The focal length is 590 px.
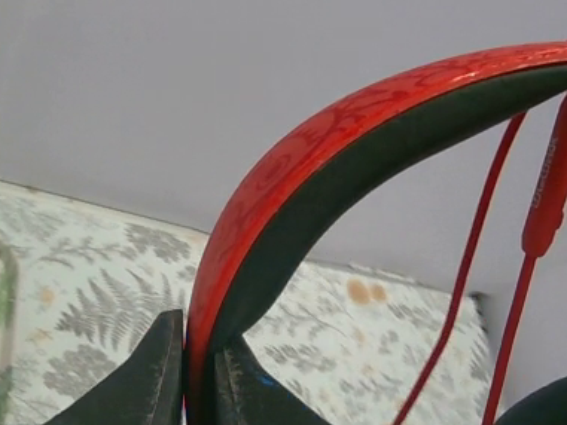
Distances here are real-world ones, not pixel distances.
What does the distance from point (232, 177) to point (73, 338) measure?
0.814 ft

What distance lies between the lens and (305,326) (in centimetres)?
74.2

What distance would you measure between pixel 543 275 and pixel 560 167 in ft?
2.874

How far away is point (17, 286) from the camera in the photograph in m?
0.543

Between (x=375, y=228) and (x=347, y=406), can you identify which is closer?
(x=347, y=406)

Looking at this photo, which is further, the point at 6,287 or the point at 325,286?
the point at 325,286

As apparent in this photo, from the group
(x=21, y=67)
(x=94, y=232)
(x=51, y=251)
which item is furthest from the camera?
(x=94, y=232)

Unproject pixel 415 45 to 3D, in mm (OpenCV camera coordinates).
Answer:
(114, -146, 544)

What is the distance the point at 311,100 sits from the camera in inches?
22.90

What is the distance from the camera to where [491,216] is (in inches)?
31.64

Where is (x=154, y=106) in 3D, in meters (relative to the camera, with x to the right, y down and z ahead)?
(-0.124, -0.102, 0.559)

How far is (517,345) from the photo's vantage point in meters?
0.959

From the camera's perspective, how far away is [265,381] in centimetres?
9.9

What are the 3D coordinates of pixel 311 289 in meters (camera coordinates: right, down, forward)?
(0.036, 0.102, 0.781)

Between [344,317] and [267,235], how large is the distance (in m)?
0.692

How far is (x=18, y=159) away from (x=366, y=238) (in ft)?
1.500

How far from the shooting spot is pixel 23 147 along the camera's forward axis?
1.892ft

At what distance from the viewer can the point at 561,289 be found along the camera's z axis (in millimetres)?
929

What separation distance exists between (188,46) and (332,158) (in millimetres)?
424

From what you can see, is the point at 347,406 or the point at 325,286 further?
the point at 325,286

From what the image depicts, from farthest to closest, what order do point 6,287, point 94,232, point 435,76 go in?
point 94,232 > point 6,287 > point 435,76

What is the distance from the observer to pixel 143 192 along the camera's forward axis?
2.180ft

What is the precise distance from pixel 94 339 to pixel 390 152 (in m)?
0.511
